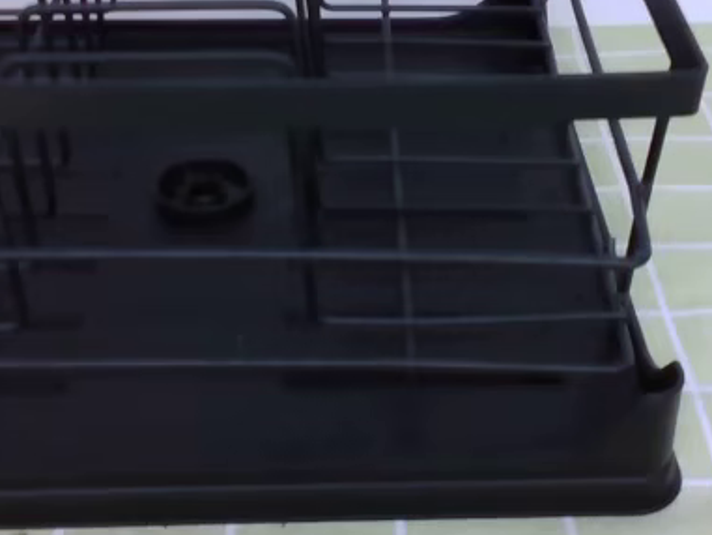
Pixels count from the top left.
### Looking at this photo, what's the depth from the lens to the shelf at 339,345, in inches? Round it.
15 inches

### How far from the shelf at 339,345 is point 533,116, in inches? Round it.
5 inches

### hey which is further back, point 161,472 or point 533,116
point 161,472

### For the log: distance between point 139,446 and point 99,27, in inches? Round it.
11 inches

